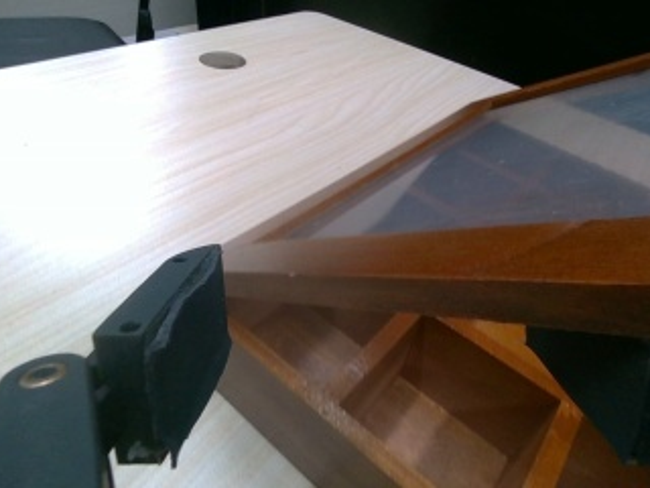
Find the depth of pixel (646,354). 66 millimeters.
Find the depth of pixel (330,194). 218 millimeters.
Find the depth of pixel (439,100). 470 millimeters.
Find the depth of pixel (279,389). 150 millimeters.
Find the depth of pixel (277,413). 162 millimeters.
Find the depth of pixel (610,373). 74 millimeters.
